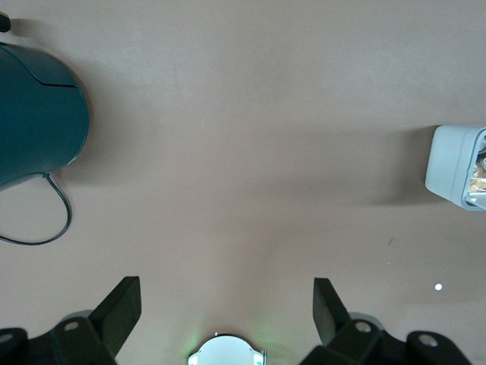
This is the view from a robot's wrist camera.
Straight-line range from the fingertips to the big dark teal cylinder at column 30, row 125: 40.6 centimetres.
